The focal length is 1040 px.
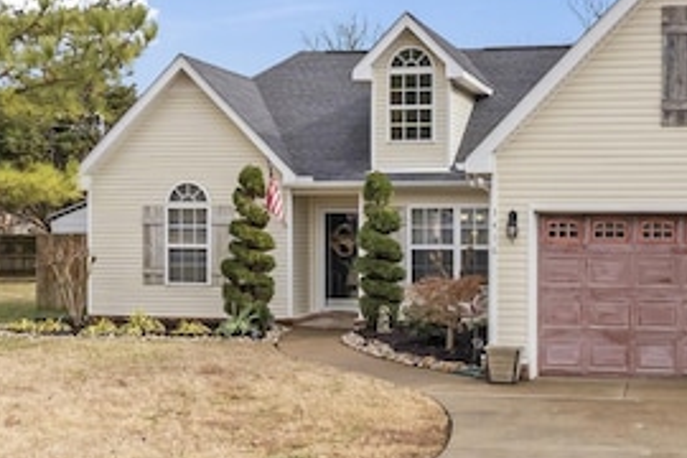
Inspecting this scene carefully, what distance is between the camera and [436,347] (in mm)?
15745

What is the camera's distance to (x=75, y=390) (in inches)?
507

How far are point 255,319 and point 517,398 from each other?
7.52m

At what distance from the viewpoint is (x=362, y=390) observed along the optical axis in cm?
1248

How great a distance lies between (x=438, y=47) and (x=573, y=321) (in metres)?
7.19

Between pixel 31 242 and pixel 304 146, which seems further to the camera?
pixel 31 242

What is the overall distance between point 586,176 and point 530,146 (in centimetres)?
84

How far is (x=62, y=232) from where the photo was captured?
23.6 meters

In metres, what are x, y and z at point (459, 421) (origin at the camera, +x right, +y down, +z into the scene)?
(1.18, 1.95, 10.52)

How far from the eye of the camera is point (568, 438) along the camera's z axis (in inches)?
374

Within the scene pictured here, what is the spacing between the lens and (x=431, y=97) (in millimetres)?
19215

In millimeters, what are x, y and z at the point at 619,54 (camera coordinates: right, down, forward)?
(3556, -2254, 13070)

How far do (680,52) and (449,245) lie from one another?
23.8 ft

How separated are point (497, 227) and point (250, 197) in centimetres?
637

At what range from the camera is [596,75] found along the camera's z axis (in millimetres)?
13167

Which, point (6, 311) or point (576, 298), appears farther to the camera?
point (6, 311)

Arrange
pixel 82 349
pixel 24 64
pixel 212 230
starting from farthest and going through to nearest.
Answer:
pixel 212 230, pixel 82 349, pixel 24 64

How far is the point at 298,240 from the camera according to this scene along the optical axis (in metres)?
20.4

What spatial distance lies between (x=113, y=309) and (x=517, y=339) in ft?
32.6

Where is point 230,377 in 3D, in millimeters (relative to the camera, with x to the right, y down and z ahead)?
(-1407, 1902, 13646)

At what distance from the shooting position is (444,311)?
15206 millimetres

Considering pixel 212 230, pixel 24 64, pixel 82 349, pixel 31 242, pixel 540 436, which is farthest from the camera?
pixel 31 242

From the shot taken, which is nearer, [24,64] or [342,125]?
[24,64]
